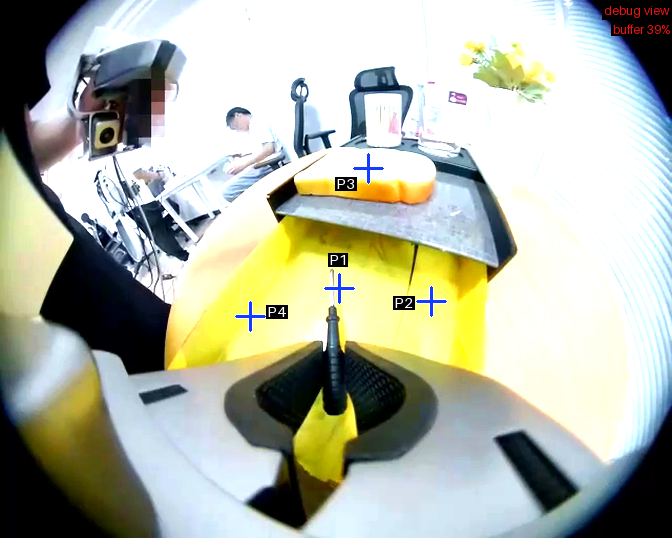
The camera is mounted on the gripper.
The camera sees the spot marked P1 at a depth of 154 millimeters.
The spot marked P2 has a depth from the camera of 131 millimeters.
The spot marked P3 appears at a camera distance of 140 millimeters.
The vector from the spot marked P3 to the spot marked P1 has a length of 122 millimeters.
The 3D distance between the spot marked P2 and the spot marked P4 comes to 178 millimeters.
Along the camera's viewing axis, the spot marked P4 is 149 millimeters out.
